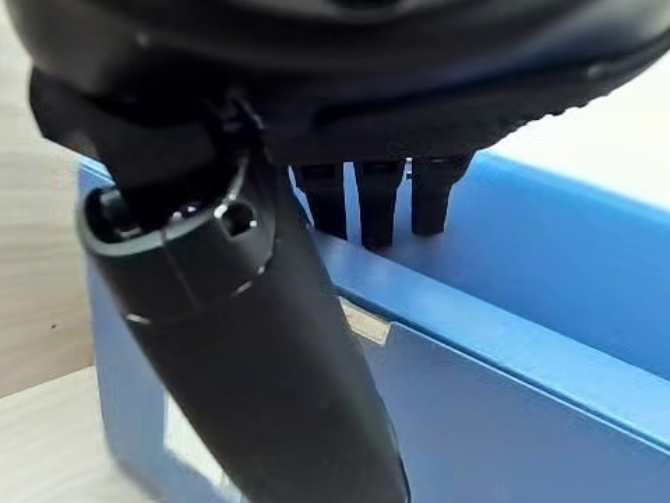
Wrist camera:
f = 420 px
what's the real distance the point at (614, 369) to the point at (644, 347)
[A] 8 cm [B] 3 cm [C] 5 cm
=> [A] 8 cm
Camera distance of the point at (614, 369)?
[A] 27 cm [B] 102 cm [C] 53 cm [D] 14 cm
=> [D] 14 cm
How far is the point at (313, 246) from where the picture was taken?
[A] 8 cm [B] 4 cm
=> [A] 8 cm
